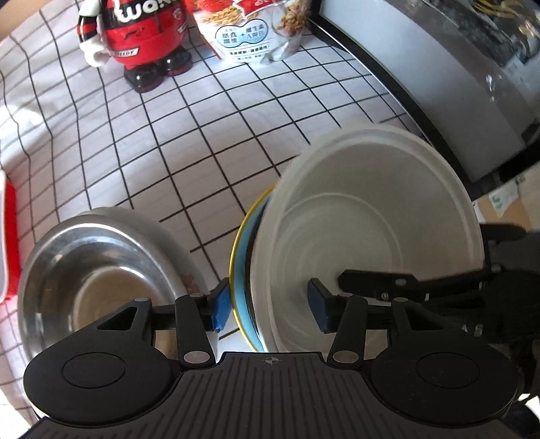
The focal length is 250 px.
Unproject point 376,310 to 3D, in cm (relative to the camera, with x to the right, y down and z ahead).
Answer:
(4.2, 3.4, 8.9)

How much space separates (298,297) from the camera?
160mm

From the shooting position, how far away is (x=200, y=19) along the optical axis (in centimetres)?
19.8

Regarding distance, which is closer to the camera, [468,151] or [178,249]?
[178,249]

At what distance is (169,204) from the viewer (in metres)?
0.23

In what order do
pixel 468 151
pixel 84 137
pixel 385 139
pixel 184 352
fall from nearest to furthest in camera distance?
pixel 184 352
pixel 385 139
pixel 468 151
pixel 84 137

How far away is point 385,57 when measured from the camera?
0.814 feet

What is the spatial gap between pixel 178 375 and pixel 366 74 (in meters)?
0.40

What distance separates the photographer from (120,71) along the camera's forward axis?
0.849 ft

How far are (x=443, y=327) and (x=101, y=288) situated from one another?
251 millimetres

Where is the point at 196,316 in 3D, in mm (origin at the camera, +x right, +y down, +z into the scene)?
(-26, 33, 83)

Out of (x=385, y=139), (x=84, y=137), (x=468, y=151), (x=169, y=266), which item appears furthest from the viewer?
(x=84, y=137)

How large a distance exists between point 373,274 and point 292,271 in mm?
53

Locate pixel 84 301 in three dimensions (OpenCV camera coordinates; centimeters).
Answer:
(-17.8, 7.5, 18.6)

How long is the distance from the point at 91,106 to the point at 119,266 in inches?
9.04

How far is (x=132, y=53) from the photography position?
19.6 cm

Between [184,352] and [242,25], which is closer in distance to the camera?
[184,352]

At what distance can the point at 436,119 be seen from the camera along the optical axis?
231 mm

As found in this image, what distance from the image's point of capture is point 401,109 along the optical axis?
0.29 metres

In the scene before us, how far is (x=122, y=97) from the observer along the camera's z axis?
260mm

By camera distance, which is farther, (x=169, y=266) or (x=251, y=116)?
(x=251, y=116)

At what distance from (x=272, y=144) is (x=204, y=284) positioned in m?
0.15

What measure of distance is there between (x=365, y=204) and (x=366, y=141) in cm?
5.0
